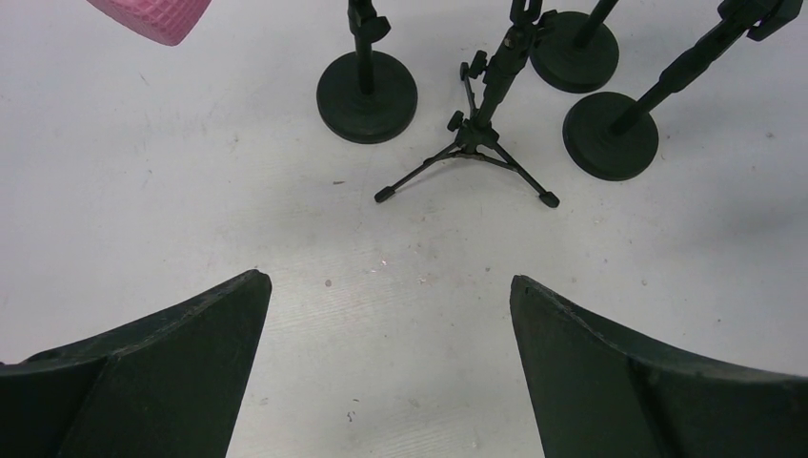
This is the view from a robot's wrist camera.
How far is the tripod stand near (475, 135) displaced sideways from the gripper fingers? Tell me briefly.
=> Probably 75 mm right.
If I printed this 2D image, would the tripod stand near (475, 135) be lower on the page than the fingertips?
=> No.
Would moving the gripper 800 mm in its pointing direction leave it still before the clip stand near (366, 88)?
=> no
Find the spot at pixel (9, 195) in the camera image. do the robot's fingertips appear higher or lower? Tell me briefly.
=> In the camera image, the robot's fingertips appear lower than the spot at pixel (9, 195).
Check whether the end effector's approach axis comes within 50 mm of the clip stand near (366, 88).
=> no
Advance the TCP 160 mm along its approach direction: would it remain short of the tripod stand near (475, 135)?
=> yes
